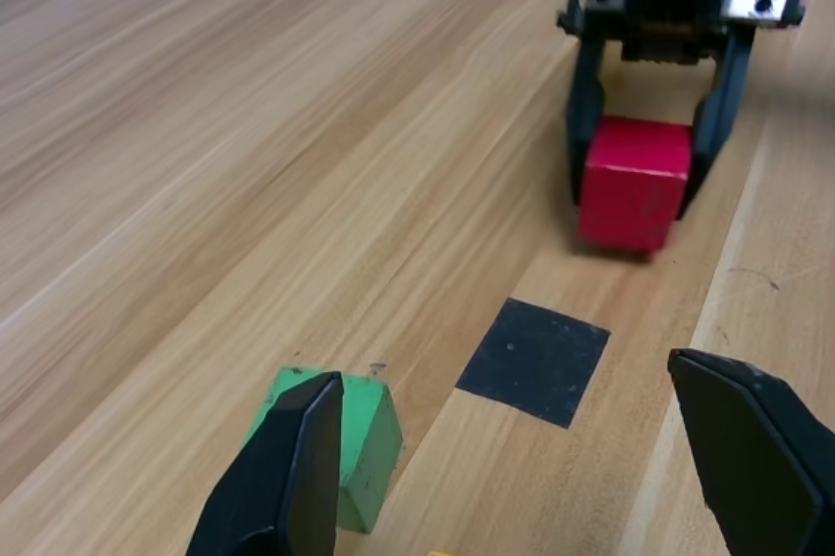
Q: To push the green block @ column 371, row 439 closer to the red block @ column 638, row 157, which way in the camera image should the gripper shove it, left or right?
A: right
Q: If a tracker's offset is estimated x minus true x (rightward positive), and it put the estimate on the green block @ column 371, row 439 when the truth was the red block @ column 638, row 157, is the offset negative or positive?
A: negative
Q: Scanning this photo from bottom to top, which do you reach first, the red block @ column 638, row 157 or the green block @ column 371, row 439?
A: the green block
